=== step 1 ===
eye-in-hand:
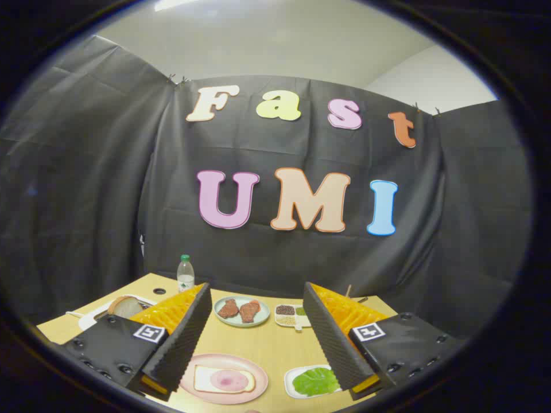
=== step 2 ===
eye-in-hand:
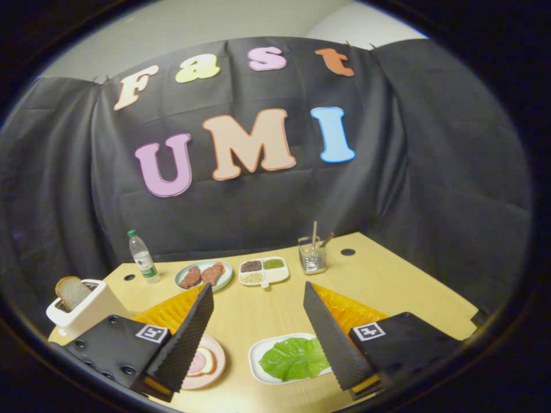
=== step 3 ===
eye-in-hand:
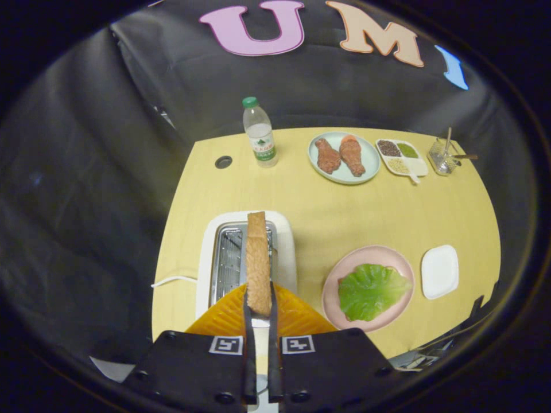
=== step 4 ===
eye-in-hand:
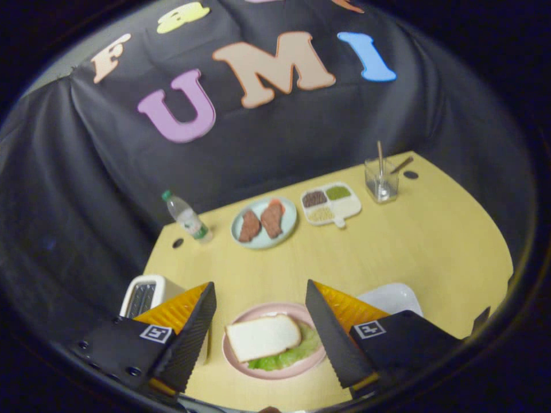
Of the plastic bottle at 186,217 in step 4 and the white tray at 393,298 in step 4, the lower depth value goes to the white tray.
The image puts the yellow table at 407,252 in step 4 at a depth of 33 cm.
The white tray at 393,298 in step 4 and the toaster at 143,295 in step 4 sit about 48 cm from each other.
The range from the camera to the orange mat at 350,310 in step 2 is 9 cm.
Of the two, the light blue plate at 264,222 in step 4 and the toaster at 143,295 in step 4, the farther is the light blue plate.
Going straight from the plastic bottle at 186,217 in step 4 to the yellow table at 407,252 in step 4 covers 59 cm.
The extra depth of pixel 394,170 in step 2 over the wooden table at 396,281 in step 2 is 40 cm.
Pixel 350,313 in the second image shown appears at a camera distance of 9 cm.
